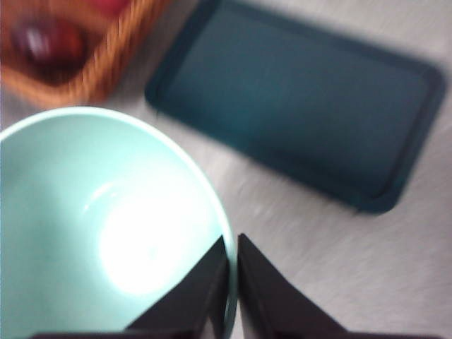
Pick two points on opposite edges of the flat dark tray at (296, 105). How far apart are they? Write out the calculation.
Physical size ≈ 27.0 cm
Opposite edges: (178, 34), (421, 150)
Size in the image = √((421 - 178)² + (150 - 34)²) = 269 px
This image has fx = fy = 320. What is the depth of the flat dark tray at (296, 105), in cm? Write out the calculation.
Depth = focal length × physical size / size in the image = 320 × 27.0 / 269 = 32.1 cm
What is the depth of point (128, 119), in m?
0.121
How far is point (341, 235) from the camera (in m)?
0.275
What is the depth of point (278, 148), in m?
0.301
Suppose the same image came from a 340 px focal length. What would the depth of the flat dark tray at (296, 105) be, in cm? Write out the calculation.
Depth = focal length × physical size / size in the image = 340 × 27.0 / 269 = 34.1 cm
